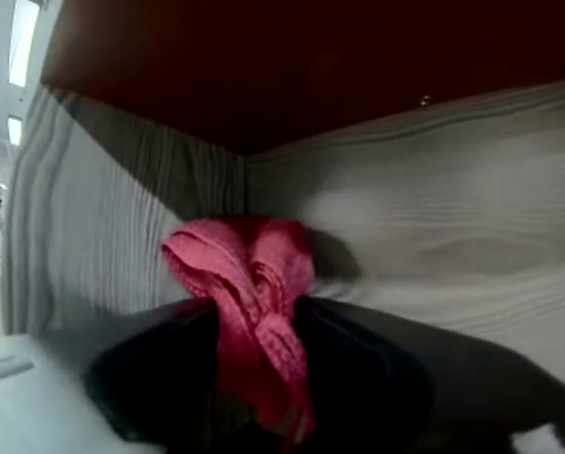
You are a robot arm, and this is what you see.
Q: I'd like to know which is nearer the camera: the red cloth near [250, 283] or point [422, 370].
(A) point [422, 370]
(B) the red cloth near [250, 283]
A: (A)
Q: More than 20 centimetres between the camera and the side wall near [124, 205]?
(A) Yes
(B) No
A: (B)
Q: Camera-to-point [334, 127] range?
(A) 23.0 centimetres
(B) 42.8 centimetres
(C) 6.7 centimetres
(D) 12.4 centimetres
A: (D)
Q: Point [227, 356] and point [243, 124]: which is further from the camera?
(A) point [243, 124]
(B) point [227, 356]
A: (A)
